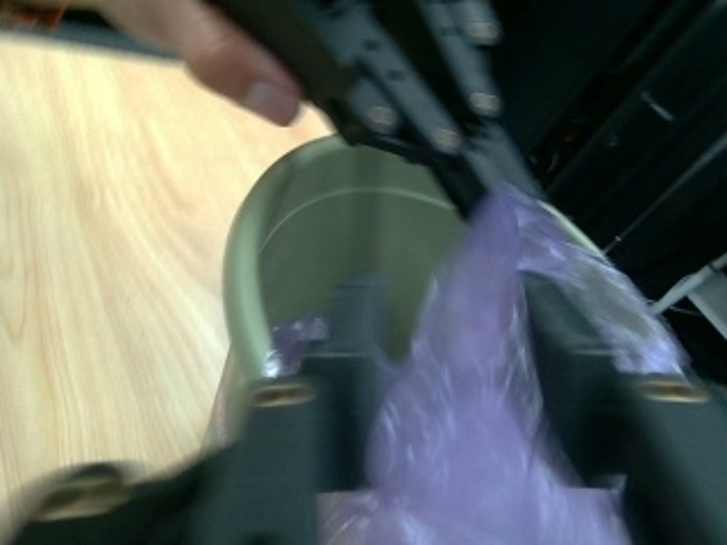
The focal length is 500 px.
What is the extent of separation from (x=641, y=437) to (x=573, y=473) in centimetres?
2.0

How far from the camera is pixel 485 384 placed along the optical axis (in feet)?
0.277

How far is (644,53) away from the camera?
4.729 ft

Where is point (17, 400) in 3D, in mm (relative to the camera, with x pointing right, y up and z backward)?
(-190, -71, -287)

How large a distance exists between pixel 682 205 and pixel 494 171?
6.577 ft

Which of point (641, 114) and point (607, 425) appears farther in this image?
point (641, 114)

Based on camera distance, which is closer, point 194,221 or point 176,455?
point 176,455

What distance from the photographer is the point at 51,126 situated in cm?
42.5

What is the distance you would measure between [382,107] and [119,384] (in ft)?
0.853

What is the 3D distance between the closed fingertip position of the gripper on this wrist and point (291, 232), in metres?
0.139

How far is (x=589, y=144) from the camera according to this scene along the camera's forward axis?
1512 mm

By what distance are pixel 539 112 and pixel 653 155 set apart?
0.646m

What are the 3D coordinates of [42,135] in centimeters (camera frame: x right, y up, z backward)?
(-25.6, 11.0, -41.6)

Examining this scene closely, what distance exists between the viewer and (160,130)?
477 mm

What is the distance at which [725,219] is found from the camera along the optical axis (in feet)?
5.521

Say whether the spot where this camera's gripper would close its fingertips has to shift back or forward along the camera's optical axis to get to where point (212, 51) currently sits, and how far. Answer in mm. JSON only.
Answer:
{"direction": "forward", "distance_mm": 21}

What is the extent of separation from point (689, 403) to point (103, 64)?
57.6 centimetres

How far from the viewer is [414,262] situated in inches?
11.07

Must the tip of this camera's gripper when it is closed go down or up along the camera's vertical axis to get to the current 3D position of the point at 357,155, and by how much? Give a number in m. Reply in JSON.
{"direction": "up", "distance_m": 0.062}

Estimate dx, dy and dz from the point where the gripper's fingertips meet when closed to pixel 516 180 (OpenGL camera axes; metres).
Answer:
(0.032, 0.036, -0.045)

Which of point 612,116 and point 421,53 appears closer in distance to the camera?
point 421,53

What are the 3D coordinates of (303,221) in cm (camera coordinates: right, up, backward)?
(-2.8, 2.5, -24.1)

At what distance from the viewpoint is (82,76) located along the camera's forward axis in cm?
48.0

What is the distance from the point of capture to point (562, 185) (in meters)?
1.639

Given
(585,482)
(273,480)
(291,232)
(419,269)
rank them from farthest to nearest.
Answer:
(419,269), (291,232), (585,482), (273,480)

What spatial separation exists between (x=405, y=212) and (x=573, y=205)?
6.738 ft

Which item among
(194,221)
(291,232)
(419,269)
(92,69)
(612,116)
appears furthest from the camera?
(612,116)
